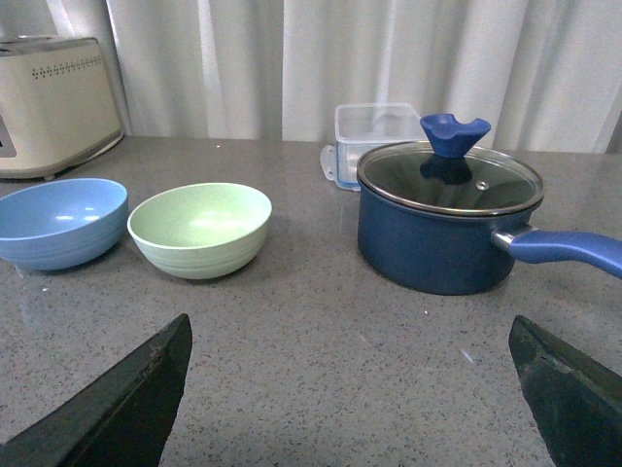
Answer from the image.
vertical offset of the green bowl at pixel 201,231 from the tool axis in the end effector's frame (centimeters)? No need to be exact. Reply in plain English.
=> The up/down offset of the green bowl at pixel 201,231 from the tool axis, in the gripper's own frame, is 14 centimetres down.
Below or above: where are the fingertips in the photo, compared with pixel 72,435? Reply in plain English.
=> In the photo, the fingertips are above pixel 72,435.
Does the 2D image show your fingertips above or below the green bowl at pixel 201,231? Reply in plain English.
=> In the 2D image, the fingertips are below the green bowl at pixel 201,231.
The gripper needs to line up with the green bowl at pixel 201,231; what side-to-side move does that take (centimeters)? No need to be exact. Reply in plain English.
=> I need to move sideways to line up with the green bowl at pixel 201,231, and the move is 13 centimetres to the left.
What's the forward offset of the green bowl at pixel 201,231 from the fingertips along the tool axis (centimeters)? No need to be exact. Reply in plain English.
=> Depth-wise, along the approach, the green bowl at pixel 201,231 lies in front of the fingers by 30 centimetres.
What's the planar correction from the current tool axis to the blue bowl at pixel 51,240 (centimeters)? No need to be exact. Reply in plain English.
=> To center the blue bowl at pixel 51,240 on the tool axis, the gripper moves 24 centimetres to the left and 10 centimetres down.
